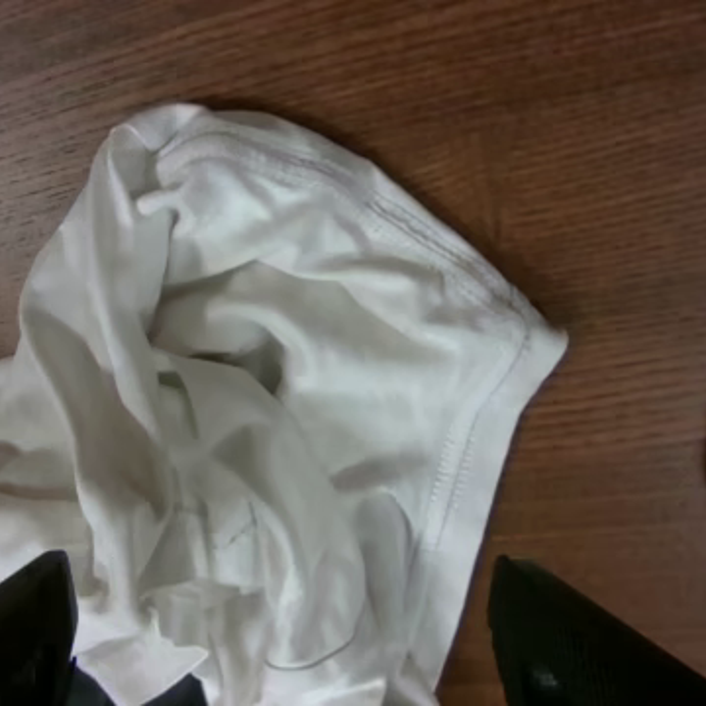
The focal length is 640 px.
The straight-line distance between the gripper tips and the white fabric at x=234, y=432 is 9.1 centimeters.
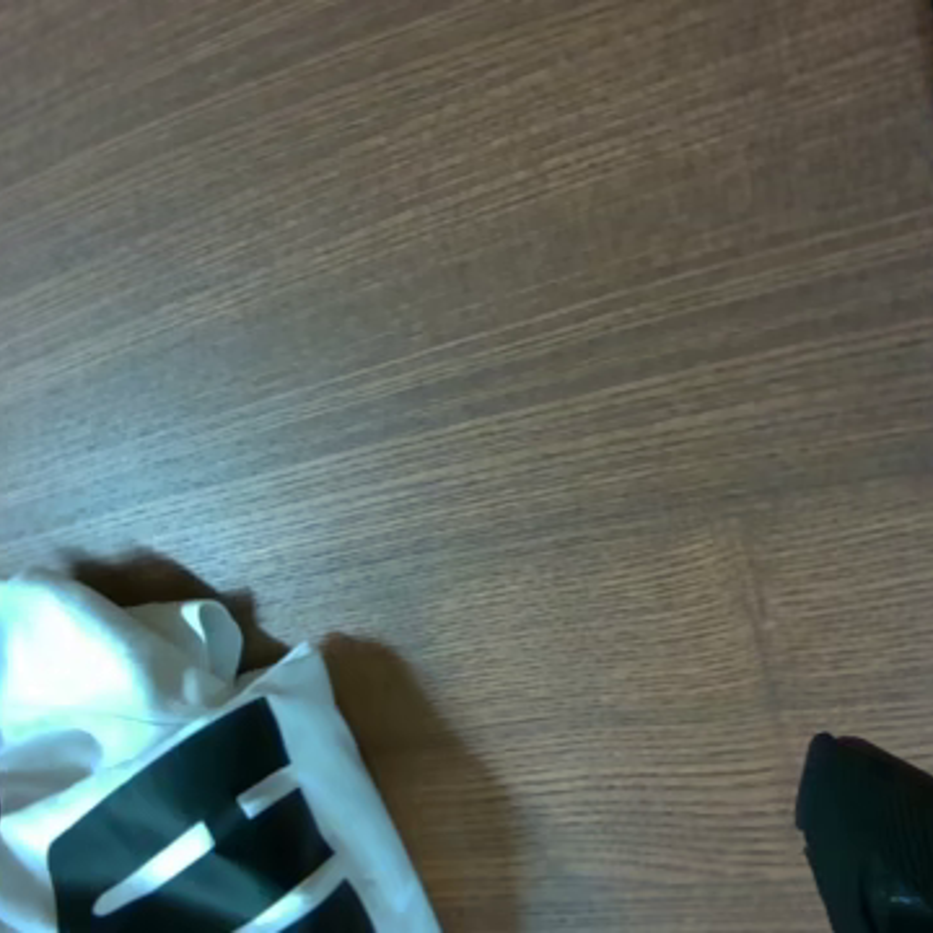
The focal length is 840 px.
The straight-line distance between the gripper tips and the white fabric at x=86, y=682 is 21.4 centimeters.
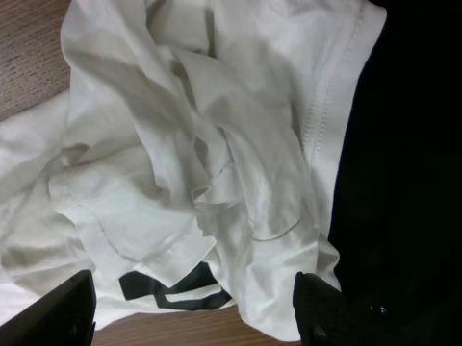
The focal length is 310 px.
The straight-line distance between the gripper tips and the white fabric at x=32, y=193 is 15.1 centimeters.
